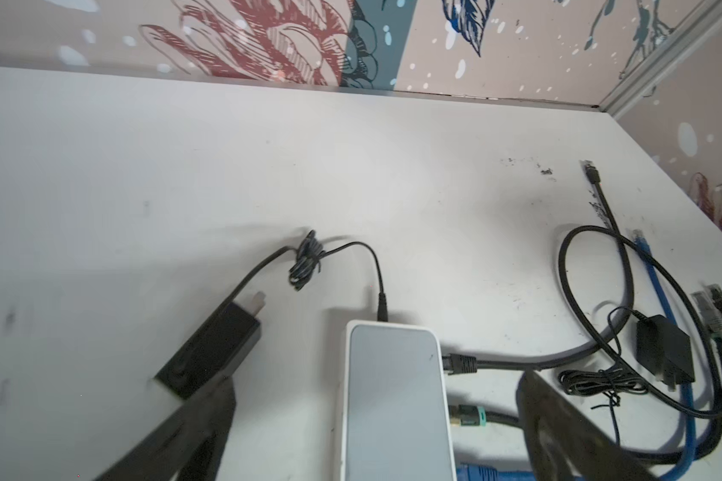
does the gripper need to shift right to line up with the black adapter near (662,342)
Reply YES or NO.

YES

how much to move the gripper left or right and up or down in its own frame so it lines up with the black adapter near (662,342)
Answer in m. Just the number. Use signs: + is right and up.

[0.283, -0.139]

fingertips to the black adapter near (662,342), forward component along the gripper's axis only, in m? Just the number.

0.134

